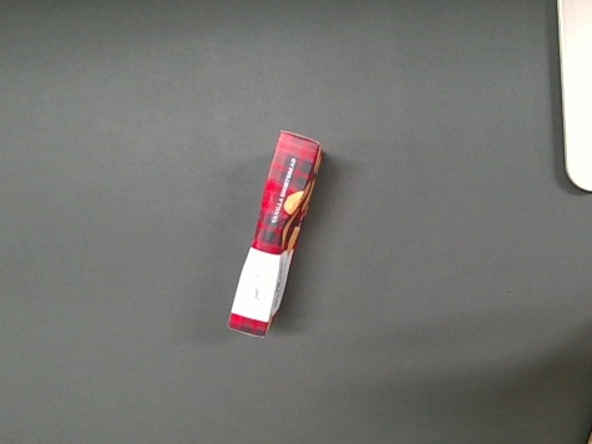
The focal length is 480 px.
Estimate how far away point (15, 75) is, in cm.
56.6
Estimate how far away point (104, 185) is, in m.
0.587
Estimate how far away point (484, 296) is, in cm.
59.9
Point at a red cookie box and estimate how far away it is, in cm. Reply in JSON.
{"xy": [276, 232], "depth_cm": 48.6}
